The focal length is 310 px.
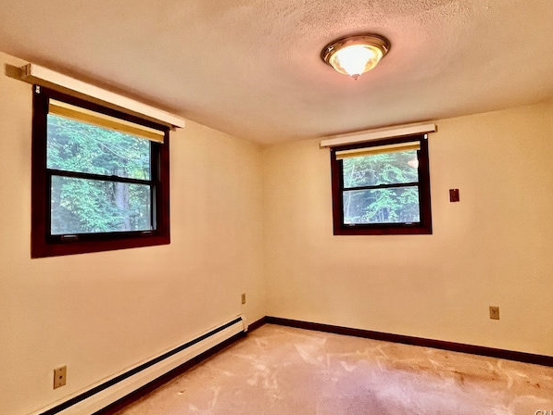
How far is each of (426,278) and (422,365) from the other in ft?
2.71

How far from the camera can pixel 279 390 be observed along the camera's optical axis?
2.37 metres

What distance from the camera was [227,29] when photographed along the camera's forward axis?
5.10ft

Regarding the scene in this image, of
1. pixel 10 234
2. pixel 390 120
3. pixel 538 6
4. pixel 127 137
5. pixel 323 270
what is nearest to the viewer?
pixel 538 6

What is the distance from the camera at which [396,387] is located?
7.82ft

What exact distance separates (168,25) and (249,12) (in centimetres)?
42

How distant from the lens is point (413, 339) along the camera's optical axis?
10.4 ft

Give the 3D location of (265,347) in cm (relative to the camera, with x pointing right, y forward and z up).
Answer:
(-11, 319, -145)

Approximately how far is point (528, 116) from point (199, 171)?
310cm

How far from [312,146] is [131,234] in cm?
228

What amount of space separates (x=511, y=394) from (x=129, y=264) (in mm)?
3017

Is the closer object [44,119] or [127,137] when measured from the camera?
[44,119]

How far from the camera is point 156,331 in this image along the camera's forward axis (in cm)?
258

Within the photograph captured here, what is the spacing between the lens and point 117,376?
2228mm

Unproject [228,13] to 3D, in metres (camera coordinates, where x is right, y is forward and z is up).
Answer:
(-0.23, 1.44, 0.91)

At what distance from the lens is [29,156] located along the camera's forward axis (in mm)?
1834

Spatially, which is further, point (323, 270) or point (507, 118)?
point (323, 270)

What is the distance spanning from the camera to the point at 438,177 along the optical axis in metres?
3.10

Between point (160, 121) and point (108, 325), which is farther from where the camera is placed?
point (160, 121)

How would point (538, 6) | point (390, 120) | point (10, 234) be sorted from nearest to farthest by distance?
1. point (538, 6)
2. point (10, 234)
3. point (390, 120)

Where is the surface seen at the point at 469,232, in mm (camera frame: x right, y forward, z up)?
(1866, 2959, -237)

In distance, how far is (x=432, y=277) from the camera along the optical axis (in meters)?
3.11

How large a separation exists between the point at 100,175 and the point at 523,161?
3561mm
